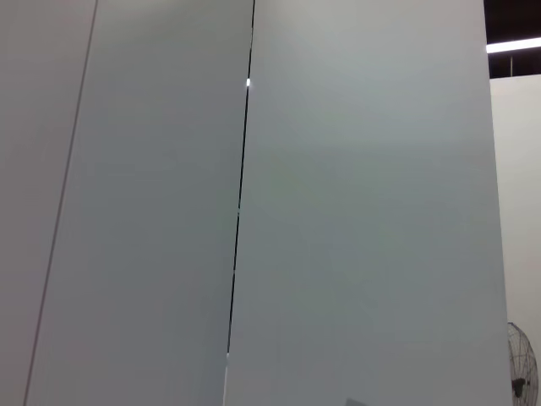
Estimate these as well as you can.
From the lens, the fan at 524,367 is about 237cm away.
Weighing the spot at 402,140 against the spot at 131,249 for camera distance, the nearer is the spot at 131,249.
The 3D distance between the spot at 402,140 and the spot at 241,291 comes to 35cm.
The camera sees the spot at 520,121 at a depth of 257cm.
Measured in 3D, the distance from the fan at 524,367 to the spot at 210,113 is 221cm.
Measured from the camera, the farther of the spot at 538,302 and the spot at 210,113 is the spot at 538,302.
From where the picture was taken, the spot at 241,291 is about 83cm away.
